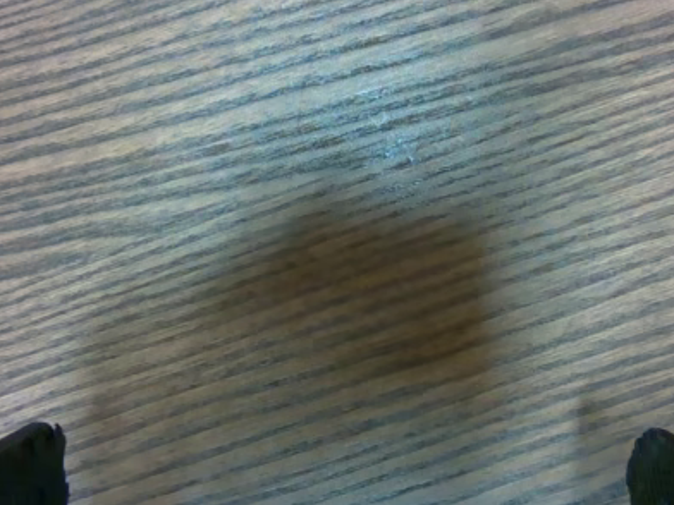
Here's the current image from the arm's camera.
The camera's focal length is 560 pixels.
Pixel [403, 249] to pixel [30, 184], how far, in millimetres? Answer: 82
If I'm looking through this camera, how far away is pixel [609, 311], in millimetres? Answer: 116
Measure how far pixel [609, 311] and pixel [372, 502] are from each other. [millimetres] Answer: 66
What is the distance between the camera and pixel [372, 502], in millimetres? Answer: 121
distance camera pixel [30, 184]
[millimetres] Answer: 123
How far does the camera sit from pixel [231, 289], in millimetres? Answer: 121
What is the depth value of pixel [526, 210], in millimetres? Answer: 117
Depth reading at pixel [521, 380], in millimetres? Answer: 118
